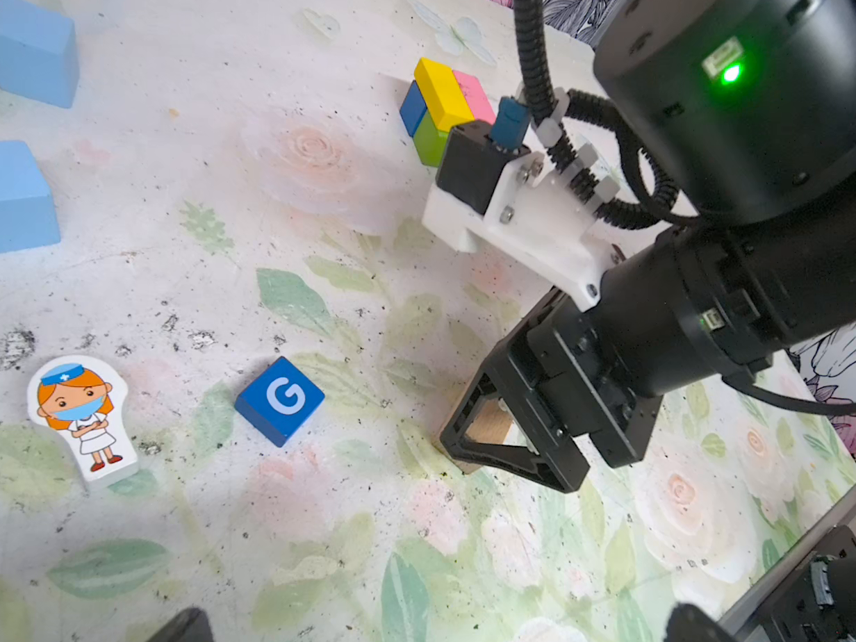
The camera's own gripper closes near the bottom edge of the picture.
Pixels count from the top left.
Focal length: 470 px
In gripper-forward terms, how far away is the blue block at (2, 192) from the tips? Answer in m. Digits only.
0.142
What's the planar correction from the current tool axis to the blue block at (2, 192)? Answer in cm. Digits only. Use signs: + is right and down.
[-17.7, -6.2]
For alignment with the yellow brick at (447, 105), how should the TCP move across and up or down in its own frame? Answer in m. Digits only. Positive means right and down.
[0.009, -0.096]
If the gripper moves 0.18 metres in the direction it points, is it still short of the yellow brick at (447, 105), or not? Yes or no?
yes
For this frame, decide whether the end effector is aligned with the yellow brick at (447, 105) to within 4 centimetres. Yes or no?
no
